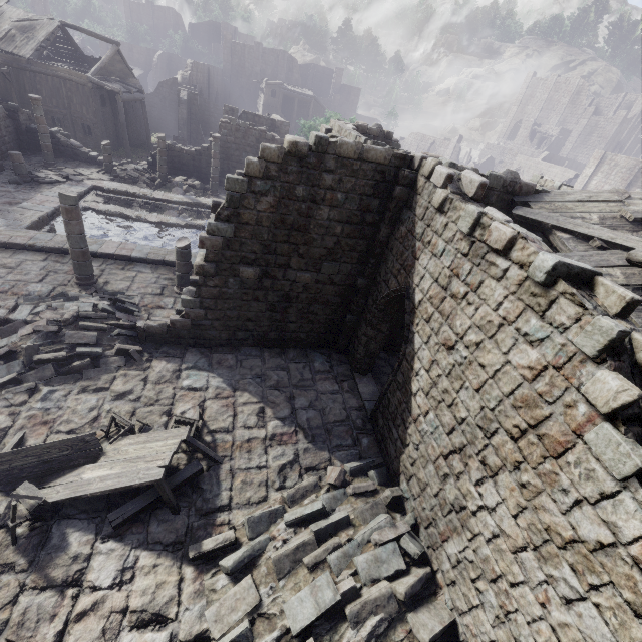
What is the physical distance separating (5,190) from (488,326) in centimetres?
2376

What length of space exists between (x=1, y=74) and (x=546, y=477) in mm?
43081

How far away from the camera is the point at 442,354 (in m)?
6.62

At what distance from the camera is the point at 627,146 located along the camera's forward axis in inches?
2383

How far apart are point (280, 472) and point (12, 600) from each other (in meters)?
4.94

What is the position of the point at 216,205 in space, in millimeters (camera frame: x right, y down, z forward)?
(-2875, -3178, 8805)

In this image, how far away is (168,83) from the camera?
40.2m

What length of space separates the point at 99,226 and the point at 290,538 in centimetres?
1756

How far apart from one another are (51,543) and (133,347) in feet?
17.2

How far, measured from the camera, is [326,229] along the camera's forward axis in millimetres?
9227

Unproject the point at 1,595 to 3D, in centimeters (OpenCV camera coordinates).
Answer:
(-525, 451, 527)

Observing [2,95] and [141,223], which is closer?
[141,223]

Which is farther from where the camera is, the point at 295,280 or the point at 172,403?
the point at 295,280

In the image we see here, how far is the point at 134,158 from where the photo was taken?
3058 centimetres

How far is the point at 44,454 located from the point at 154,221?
50.2 feet

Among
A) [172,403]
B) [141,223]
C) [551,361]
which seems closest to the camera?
[551,361]

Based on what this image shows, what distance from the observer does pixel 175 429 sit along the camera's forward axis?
7492 millimetres

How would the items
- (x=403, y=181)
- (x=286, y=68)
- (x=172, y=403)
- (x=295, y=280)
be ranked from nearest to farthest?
(x=403, y=181) → (x=172, y=403) → (x=295, y=280) → (x=286, y=68)

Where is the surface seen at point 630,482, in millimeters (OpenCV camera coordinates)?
(3318, 1726, 3441)

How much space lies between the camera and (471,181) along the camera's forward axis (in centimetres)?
687

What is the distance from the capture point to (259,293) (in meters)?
10.2

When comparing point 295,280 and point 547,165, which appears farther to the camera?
point 547,165

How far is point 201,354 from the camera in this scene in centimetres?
1066
